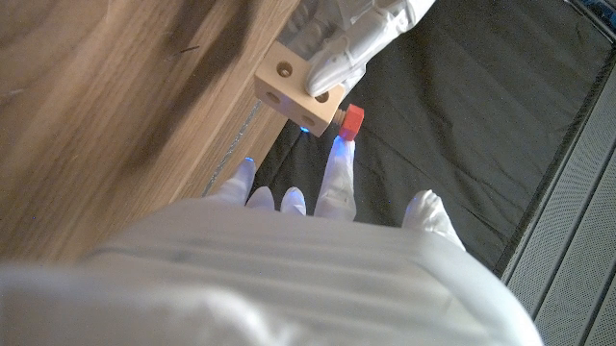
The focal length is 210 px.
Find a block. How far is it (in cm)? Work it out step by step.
Location: (300, 88)
Opposite edges: (259, 64), (334, 114)
Size in the image = √((334 - 259)² + (114 - 64)²) = 90 px
True size ≈ 5.4 cm
Distance from the camera = focal length × true size / size in the image = 210 × 5.4 / 90 = 12.6 cm
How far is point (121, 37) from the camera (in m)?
0.133
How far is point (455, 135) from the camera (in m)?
0.678
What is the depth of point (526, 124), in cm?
69.8
